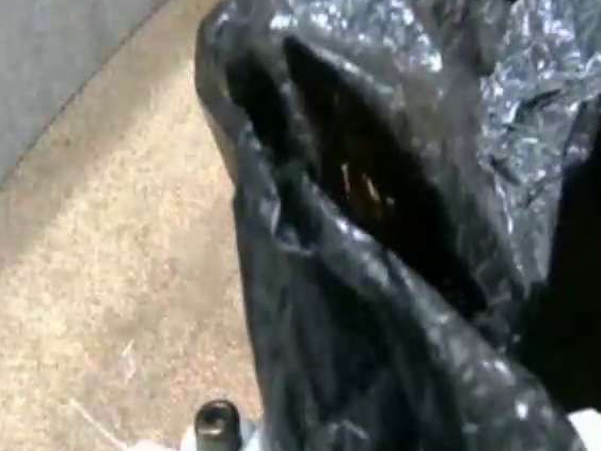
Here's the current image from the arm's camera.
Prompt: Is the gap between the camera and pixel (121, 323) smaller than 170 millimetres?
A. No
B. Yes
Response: A

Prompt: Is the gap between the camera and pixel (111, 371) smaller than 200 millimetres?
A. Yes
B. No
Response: B

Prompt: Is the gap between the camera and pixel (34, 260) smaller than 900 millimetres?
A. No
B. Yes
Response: B

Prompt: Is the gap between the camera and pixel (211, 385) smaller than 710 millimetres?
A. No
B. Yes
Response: B

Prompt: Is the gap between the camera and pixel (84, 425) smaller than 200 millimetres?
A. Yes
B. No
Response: B

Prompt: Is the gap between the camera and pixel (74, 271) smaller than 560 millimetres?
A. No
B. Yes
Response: B

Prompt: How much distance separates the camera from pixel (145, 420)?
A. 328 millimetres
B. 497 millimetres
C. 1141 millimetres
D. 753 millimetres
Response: A

